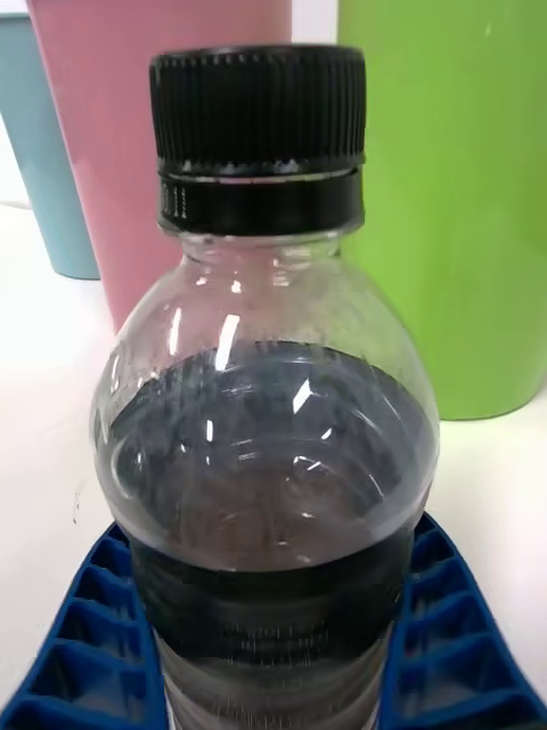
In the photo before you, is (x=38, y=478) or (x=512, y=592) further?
(x=38, y=478)

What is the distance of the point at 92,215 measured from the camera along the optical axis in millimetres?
301

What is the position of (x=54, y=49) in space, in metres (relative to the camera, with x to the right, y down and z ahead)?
(-0.118, -0.176, 0.244)

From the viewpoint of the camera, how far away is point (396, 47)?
0.188m

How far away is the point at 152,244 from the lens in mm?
292

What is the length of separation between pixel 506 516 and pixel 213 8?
29.4 cm

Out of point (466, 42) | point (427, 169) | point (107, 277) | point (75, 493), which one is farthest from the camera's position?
point (107, 277)

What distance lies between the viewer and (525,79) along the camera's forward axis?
17.4 cm

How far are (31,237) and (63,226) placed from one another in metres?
0.204

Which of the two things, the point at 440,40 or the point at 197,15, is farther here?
the point at 197,15

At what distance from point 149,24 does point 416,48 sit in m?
0.134

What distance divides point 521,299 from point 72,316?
36.0cm

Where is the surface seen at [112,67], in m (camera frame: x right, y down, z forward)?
(-0.083, -0.160, 0.236)

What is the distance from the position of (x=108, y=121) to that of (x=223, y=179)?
22.8 centimetres

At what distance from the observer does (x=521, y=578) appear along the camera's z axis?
7.47 inches

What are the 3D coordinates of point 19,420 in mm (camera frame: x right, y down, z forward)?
(-160, 34, 287)

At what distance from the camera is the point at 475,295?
0.748 feet

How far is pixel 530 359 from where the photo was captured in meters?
0.258

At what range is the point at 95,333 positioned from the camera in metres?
0.382

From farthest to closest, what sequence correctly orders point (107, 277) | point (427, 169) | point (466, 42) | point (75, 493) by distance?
point (107, 277)
point (75, 493)
point (427, 169)
point (466, 42)

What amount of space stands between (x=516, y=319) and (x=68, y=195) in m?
0.395

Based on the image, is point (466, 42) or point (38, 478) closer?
point (466, 42)

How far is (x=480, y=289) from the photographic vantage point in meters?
0.226
